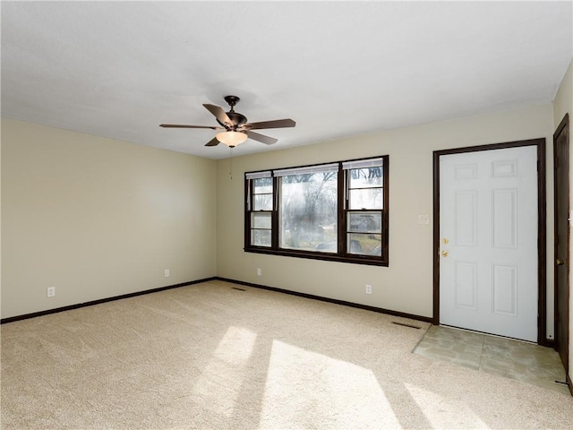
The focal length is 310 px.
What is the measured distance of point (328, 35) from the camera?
204 centimetres

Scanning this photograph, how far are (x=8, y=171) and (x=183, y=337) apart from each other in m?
2.98

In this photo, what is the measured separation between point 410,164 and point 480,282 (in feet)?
5.38

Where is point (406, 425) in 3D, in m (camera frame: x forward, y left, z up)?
(1.99, -0.76, -1.34)

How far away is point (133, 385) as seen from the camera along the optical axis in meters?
2.43

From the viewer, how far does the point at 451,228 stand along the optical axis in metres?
3.79

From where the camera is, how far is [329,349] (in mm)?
3115

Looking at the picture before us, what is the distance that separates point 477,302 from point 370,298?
131cm

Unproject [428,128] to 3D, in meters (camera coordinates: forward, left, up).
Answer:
(3.95, -1.79, 1.09)

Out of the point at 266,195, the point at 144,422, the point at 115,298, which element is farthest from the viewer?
the point at 266,195

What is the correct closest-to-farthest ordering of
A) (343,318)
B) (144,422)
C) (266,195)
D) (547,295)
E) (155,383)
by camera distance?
(144,422) → (155,383) → (547,295) → (343,318) → (266,195)

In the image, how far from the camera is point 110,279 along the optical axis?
4824 mm

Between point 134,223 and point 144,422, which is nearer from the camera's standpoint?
point 144,422

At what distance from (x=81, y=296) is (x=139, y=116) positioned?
273 centimetres

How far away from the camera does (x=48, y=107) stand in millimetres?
3439

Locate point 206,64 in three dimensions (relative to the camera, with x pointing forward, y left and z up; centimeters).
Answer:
(240, 62, 116)

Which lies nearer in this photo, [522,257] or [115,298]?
[522,257]

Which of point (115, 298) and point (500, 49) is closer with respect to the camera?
point (500, 49)

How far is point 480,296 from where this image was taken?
3.59m

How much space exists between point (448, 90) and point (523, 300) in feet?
7.71

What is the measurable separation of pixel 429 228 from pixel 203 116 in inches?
121

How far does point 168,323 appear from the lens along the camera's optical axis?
3.82 m

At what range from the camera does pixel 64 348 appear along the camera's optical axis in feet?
10.1
